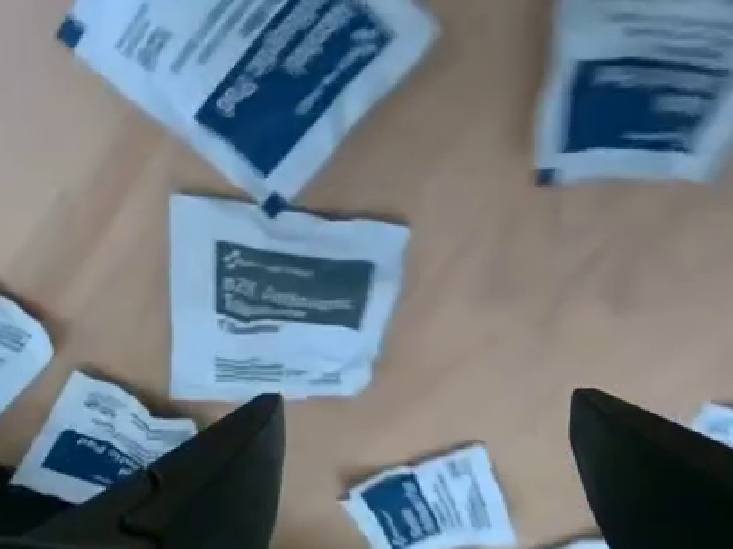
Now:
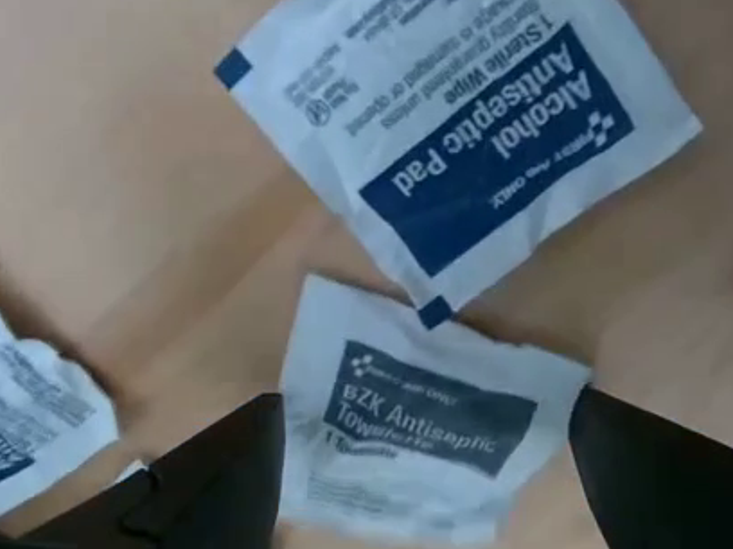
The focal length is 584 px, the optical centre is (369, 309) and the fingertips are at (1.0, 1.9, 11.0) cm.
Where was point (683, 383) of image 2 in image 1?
[484, 231]
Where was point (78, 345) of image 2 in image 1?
[2, 281]
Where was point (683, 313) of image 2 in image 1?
[467, 176]
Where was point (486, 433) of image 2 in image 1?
[343, 295]
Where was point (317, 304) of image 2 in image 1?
[183, 217]
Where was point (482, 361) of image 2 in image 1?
[323, 238]
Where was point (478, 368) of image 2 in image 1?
[322, 244]
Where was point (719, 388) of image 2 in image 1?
[512, 233]
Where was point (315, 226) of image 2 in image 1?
[168, 153]
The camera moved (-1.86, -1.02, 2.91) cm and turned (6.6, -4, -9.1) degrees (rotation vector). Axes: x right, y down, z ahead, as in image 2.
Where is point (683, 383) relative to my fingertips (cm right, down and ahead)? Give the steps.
Same point in image 1: (484, 231)
Lens distortion: small
Corrected for the turn = (484, 231) rotated by (-6.6, 4, 9.1) degrees = (532, 320)
Shift in x = 532 - 683 = -151 px
Pixels from centre = 532 - 369 = 163 px
Depth = (focal length × move right - pixels from centre × move ahead) / shift = (584 × (-1.86) - 163 × 2.91) / (-151) = (-1086.24 - 474.33) / (-151) = -1560.57 / (-151) = 10.3 cm
Right of the camera = (x - centre x) × depth / focal length = (683 - 369) × 10.3 / 584 = 5.5 cm
Down from the camera = (y - centre y) × depth / focal length = (383 - 309) × 10.3 / 584 = 1.3 cm
From the fingertips = (right, down, depth) - fingertips = (5.5, 1.3, 10.3) - (1.0, 1.9, 11.0) = (4.5, -0.6, -0.7) cm
Between the fingers? maybe
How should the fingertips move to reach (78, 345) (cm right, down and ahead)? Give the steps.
Same point in image 1: (2, 281)
Lens distortion: small
Corrected for the turn = (2, 281) rotated by (-6.6, 4, 9.1) degrees = (61, 296)
Shift in y = 296 - 345 = -49 px
Pixels from centre = 296 - 309 = -13 px
Depth = (focal length × move down - pixels from centre × move ahead) / shift = (584 × (-1.02) - (-13) × 2.91) / (-49) = (-595.68 - (-37.83)) / (-49) = -557.85 / (-49) = 11.4 cm
Right of the camera = (x - centre x) × depth / focal length = (78 - 369) × 11.4 / 584 = -5.7 cm
Down from the camera = (y - centre y) × depth / focal length = (345 - 309) × 11.4 / 584 = 0.7 cm
From the fingertips = (right, down, depth) - fingertips = (-5.7, 0.7, 11.4) - (1.0, 1.9, 11.0) = (-6.7, -1.2, 0.4) cm
Between the fingers? no
